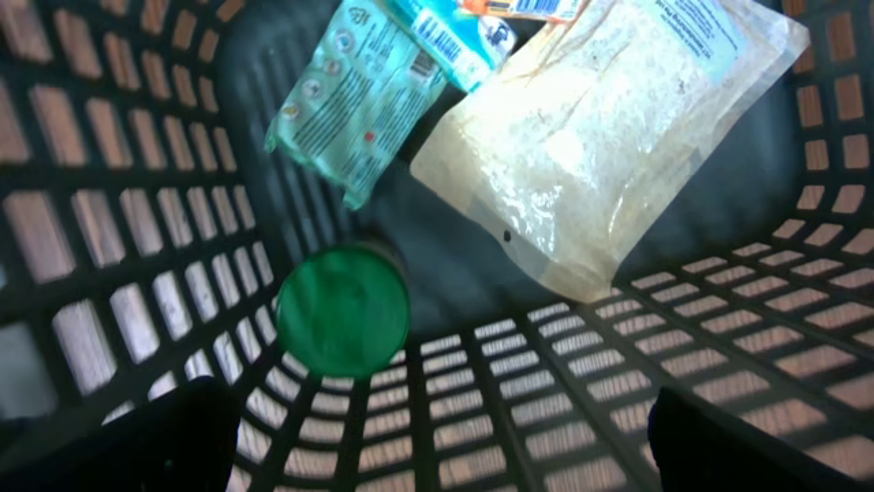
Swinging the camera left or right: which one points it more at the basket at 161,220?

left

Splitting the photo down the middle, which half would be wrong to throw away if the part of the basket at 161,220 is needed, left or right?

left

